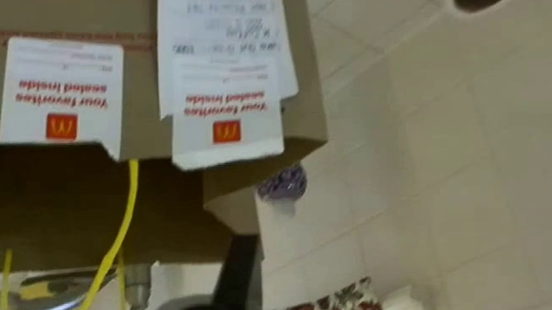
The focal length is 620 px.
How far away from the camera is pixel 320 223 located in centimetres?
92.3

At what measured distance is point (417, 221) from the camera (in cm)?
80.6

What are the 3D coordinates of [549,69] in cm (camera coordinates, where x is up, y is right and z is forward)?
(10.2, 32.5, 72.4)

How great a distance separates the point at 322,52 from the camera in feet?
2.912

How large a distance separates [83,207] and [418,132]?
49.9 cm

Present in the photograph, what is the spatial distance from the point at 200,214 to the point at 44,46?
187 millimetres

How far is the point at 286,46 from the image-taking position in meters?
0.393

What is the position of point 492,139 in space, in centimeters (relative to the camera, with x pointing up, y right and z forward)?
(1.9, 26.8, 75.5)

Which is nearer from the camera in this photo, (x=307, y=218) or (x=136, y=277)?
(x=307, y=218)

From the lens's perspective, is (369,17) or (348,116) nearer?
(369,17)

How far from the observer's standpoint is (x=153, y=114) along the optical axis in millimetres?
361

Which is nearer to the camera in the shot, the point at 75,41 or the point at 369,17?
the point at 75,41

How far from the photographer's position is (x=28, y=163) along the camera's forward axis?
481 mm

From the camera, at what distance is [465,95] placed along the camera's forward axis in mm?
797

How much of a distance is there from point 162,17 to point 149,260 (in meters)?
0.194

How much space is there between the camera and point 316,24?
2.734 feet

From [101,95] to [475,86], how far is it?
1.841 feet

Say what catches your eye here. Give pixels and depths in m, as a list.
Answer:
- yellow handle (133, 186): 0.418 m
